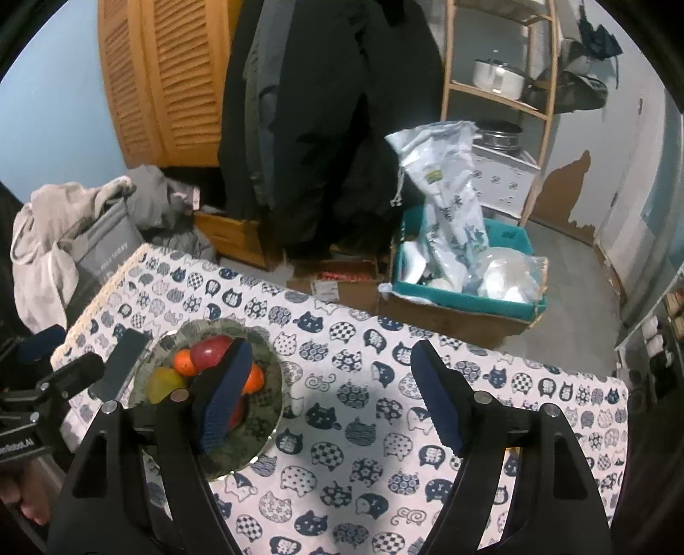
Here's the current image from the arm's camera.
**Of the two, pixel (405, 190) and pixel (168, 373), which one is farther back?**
pixel (405, 190)

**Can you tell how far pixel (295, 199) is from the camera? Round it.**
around 54 centimetres

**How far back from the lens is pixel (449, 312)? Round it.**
around 49 centimetres

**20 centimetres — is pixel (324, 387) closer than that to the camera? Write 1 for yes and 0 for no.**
0

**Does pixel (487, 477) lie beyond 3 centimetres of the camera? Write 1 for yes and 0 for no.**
1

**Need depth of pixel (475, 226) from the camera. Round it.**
around 55 centimetres

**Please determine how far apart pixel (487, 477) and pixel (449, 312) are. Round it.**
around 50 centimetres

